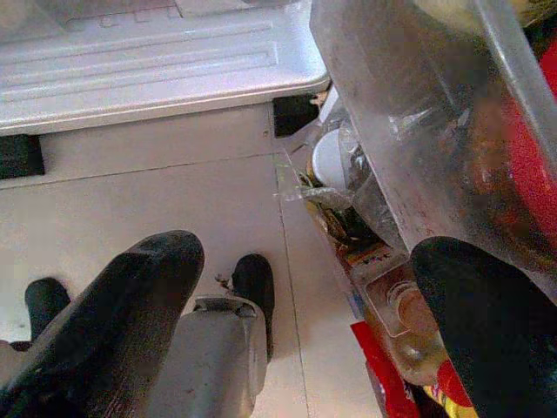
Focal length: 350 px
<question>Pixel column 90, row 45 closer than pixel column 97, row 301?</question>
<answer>No</answer>
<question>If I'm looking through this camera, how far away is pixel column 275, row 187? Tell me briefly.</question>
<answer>About 64.6 cm.</answer>
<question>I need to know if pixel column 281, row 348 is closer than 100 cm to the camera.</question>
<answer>Yes</answer>
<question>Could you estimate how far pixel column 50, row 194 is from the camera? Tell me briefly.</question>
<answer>Close to 63.7 cm.</answer>
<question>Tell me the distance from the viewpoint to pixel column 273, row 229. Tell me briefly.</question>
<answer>Pixel column 273, row 229 sits about 65.0 cm away.</answer>
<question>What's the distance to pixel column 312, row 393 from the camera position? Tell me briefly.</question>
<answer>64.3 cm, roughly.</answer>
